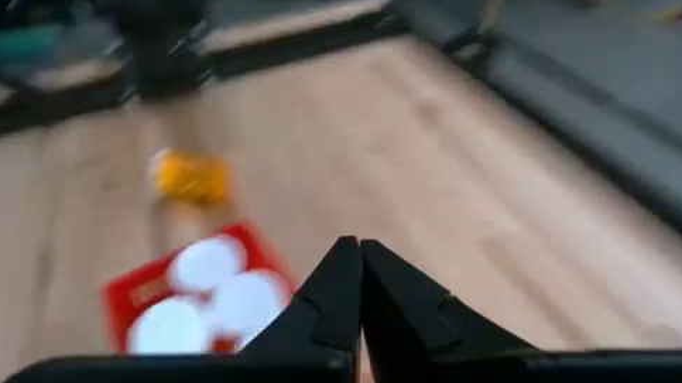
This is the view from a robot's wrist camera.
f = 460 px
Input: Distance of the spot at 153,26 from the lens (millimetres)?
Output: 563 mm
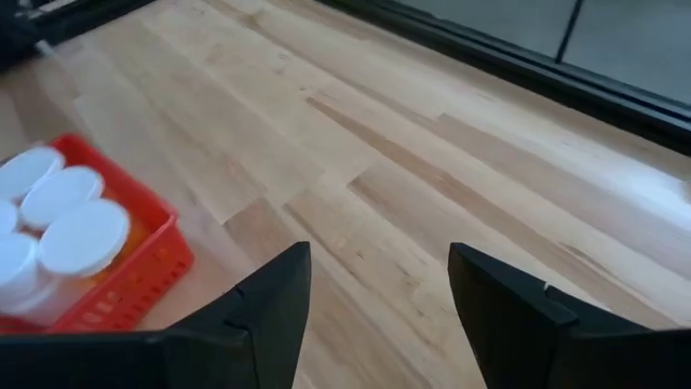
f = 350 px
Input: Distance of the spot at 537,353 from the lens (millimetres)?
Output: 64 mm
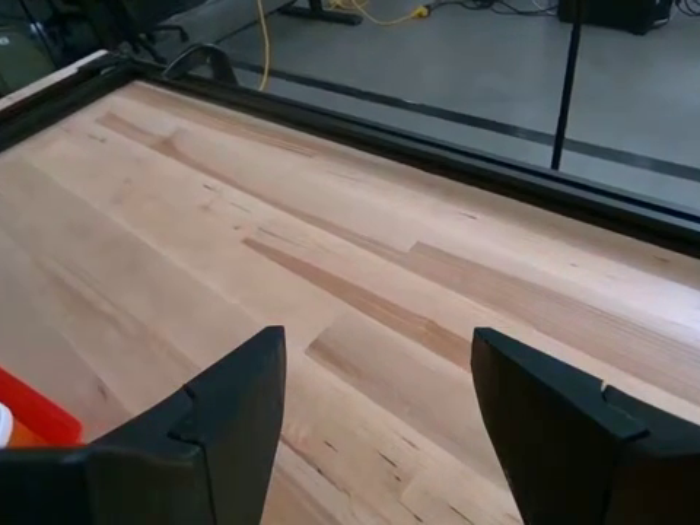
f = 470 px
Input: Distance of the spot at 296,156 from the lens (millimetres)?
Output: 441 mm
